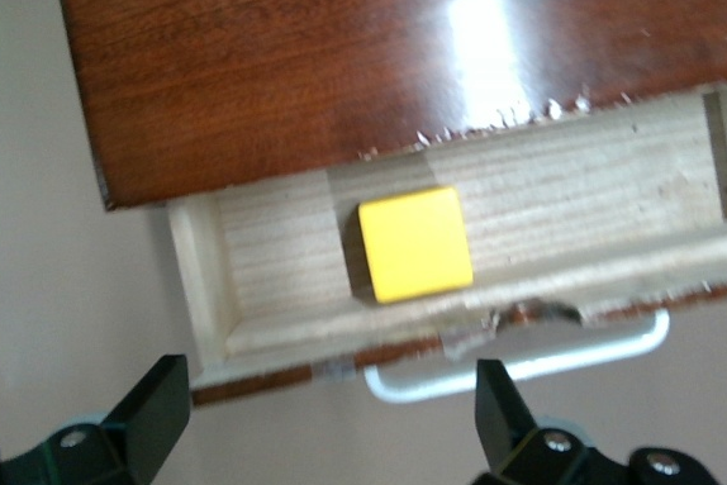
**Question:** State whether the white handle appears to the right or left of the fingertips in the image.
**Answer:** right

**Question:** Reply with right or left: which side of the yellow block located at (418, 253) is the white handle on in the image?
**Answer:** right

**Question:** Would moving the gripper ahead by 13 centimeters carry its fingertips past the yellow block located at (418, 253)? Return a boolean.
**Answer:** true

